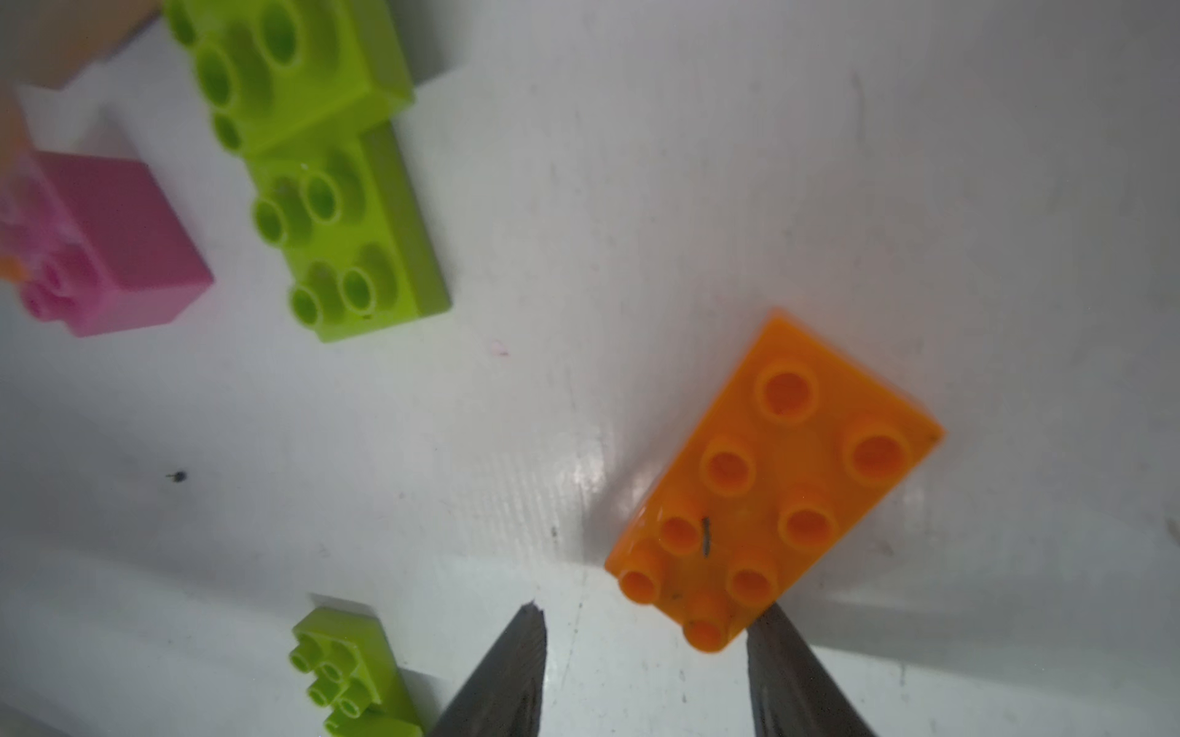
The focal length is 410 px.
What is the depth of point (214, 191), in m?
0.103
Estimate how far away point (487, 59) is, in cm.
7.3
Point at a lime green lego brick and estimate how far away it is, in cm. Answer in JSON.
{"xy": [300, 72], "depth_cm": 6.3}
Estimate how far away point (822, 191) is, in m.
0.066
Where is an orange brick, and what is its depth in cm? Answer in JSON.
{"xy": [805, 441], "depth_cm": 6.8}
